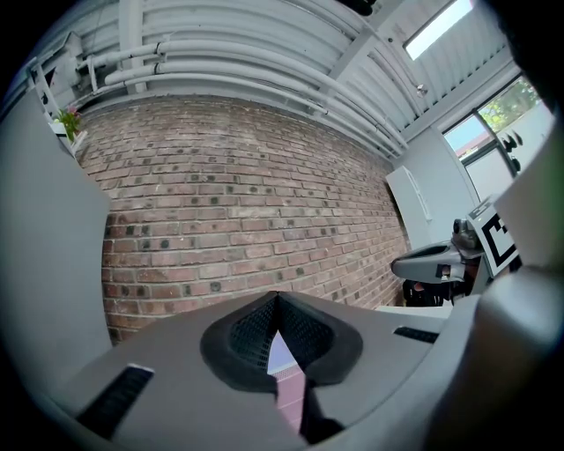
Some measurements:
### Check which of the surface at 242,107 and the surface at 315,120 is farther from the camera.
surface at 315,120

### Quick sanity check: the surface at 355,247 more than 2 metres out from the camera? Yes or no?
no

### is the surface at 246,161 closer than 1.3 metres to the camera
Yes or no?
yes

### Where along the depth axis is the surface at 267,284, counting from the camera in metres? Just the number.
0.522

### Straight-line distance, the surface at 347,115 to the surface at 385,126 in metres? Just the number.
0.660

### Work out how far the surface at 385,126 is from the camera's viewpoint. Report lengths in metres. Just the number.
1.244

